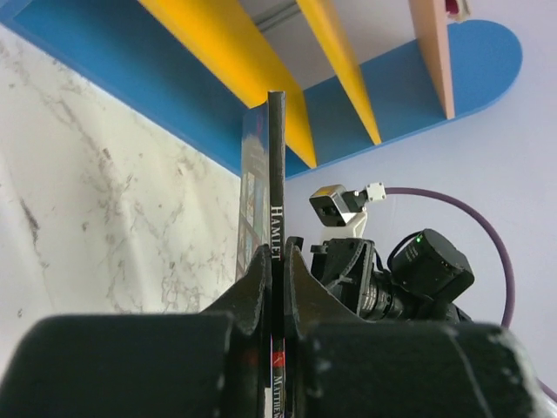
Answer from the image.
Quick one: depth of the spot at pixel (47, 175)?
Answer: 33.7 cm
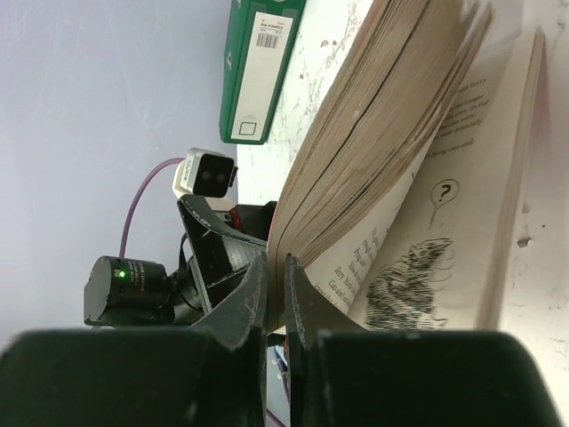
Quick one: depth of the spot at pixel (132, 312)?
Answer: 30.7 cm
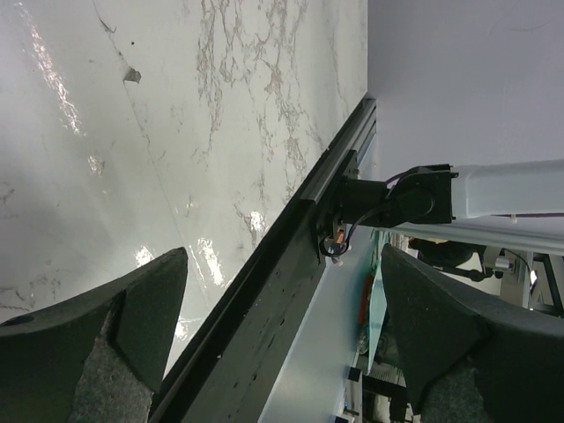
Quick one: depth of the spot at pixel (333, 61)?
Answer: 41.6 cm
